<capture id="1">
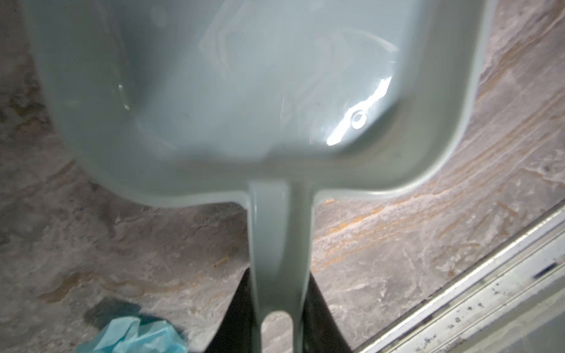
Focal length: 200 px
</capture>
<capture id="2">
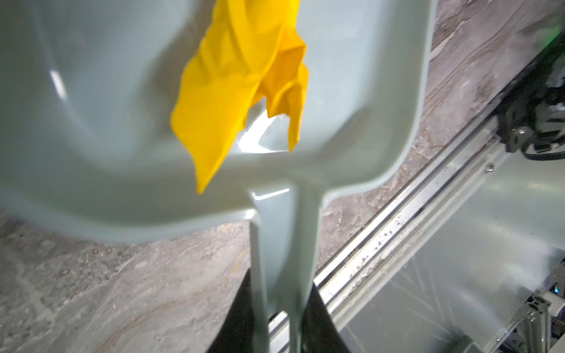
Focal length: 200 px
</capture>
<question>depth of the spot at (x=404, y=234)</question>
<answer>24.5 cm</answer>
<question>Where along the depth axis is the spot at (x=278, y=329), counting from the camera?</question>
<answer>6.9 cm</answer>
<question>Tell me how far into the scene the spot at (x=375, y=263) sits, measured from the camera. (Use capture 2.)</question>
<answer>24.5 cm</answer>
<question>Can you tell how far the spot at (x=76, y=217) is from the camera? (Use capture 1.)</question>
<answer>8.8 cm</answer>
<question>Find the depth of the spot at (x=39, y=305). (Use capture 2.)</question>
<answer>13.4 cm</answer>
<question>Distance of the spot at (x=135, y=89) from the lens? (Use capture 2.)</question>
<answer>8.6 cm</answer>
